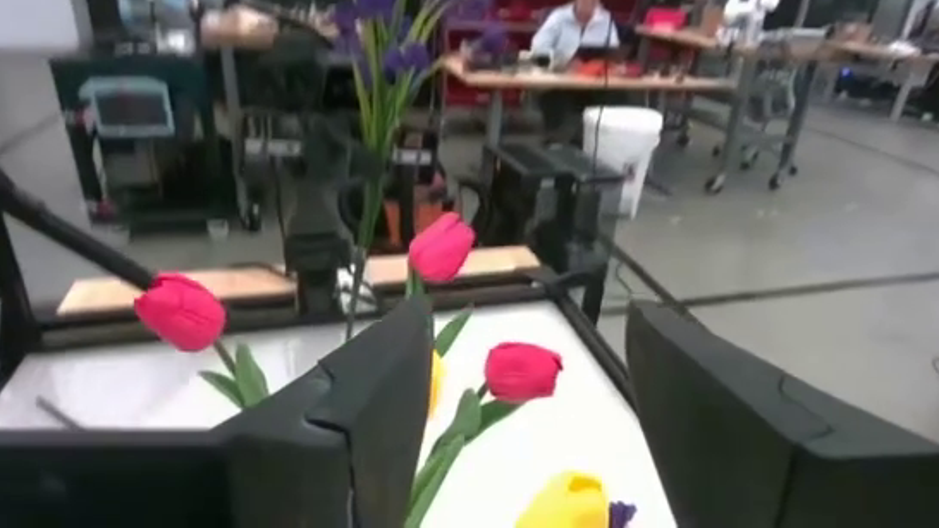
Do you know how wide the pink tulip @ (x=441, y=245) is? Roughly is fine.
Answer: 2 inches
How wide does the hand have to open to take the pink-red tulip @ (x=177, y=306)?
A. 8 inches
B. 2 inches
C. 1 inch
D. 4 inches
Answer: B. 2 inches
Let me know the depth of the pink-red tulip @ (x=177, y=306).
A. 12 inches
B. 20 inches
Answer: A. 12 inches
